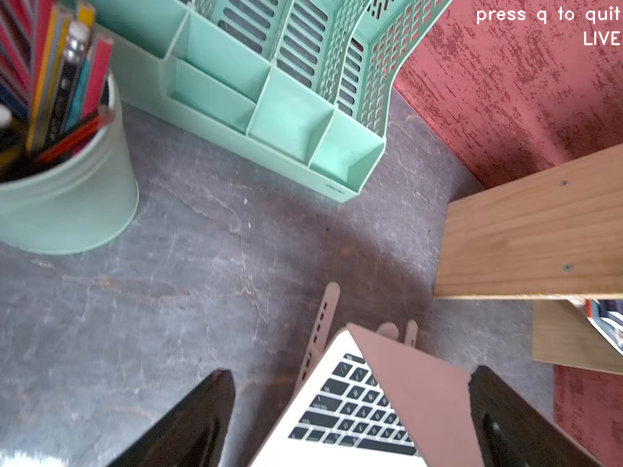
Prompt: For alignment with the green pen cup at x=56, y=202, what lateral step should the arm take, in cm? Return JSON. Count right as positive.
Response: {"right_cm": -15.7}

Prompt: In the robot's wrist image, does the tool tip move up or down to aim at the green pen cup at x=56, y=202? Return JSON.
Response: {"estimate": "up"}

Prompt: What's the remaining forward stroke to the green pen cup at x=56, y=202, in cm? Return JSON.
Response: {"estimate_cm": 6.9}

